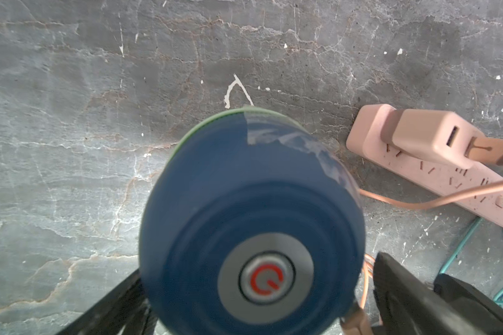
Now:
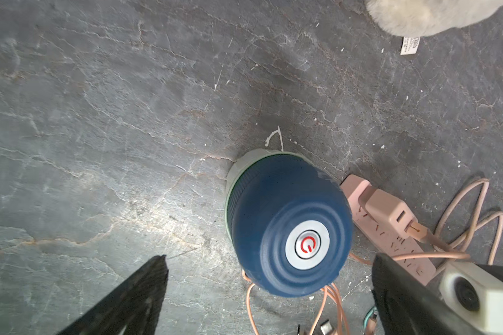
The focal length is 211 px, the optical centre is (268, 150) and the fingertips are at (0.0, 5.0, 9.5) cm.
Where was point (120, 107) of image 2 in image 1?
[6, 123]
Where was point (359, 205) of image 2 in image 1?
[384, 143]
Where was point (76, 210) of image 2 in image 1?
[17, 266]
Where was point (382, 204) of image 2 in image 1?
[417, 129]
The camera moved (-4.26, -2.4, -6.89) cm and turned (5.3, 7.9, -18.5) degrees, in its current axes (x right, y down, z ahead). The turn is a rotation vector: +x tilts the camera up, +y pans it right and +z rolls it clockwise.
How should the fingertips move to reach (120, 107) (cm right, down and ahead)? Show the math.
Match in image 1: (6, 123)
Lens distortion: small
With the camera's turn undone = (6, 123) rotated by (-5.3, -7.9, 18.5) degrees = (-48, 38)
Parallax in x = -48 - 120 = -168 px
Pixels from centre = -48 - 268 = -316 px
Depth = (focal length · move right - pixels from centre · move ahead) / parallax = (211 · (-4.26) - (-316) · (-6.89)) / (-168) = (-898.86 - 2177.24) / (-168) = -3076.1 / (-168) = 18.3 cm
Right of the camera ≈ -12.9 cm
Down from the camera ≈ -3.5 cm
Offset = (right, down, depth) - fingertips = (-12.9, -3.5, 18.3) - (0.0, 5.0, 9.5) = (-12.9, -8.5, 8.8) cm
Between the fingers? no
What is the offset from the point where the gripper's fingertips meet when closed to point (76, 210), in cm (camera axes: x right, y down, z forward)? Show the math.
Match in image 1: (17, 266)
Lens distortion: small
With the camera's turn undone = (17, 266) rotated by (-5.3, -7.9, 18.5) degrees = (-120, 205)
Parallax in x = -120 - 76 = -196 px
Pixels from centre = -120 - 268 = -388 px
Depth = (focal length · move right - pixels from centre · move ahead) / parallax = (211 · (-4.26) - (-388) · (-6.89)) / (-196) = (-898.86 - 2673.32) / (-196) = -3572.18 / (-196) = 18.2 cm
Right of the camera ≈ -16.7 cm
Down from the camera ≈ 4.9 cm
Offset = (right, down, depth) - fingertips = (-16.7, 4.9, 18.2) - (0.0, 5.0, 9.5) = (-16.7, -0.1, 8.7) cm
Between the fingers? no
